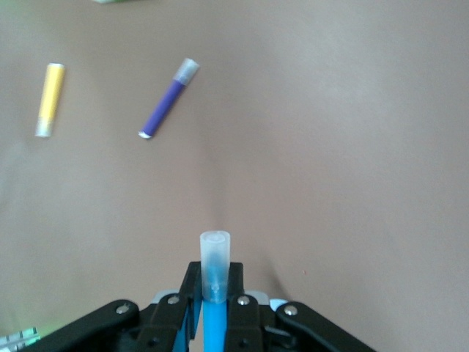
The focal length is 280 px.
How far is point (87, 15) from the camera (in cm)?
48.9
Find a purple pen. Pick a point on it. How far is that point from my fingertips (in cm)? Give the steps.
Where the fingertips would meet: at (217, 280), depth ≈ 16.4 cm
Purple pen: at (167, 103), depth ≈ 40.7 cm
Forward = object depth − fingertip depth = 40.7 − 16.4 = 24.3 cm
Right of the fingertips ≈ -8.8 cm
Down from the fingertips ≈ -16.6 cm
Straight-line distance = √(forward² + right² + down²) = √(24.3² + (-8.8)² + (-16.6)²) = 30.7 cm
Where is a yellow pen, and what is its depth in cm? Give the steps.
Pixel: (50, 99)
Opposite edges: (43, 137), (57, 64)
Span in pixels = √((57 − 43)² + (137 − 64)²) = 74 px
Physical span ≈ 13.4 cm
Depth = focal length × physical span / span in pixels = 280 × 13.4 / 74 = 50.7 cm
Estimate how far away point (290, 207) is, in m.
0.34
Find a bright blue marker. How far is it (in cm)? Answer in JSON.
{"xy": [214, 325], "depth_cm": 14.0}
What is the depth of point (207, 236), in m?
0.15
